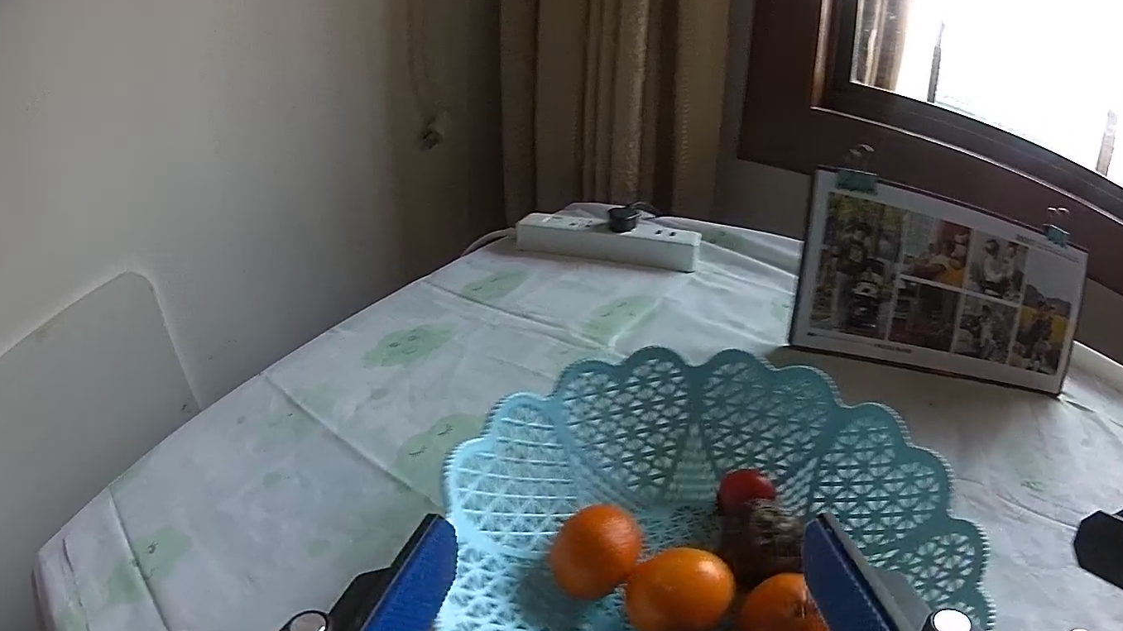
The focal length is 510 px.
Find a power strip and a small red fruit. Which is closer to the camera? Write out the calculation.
Power strip: at (559, 234), depth ≈ 49.5 cm
Small red fruit: at (743, 485), depth ≈ 22.8 cm
Comparison: 22.8 < 49.5
Closer: small red fruit
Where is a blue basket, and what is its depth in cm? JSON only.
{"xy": [646, 432], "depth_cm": 25.8}
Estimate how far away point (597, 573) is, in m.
0.180
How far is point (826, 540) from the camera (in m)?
0.102
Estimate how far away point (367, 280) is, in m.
0.686
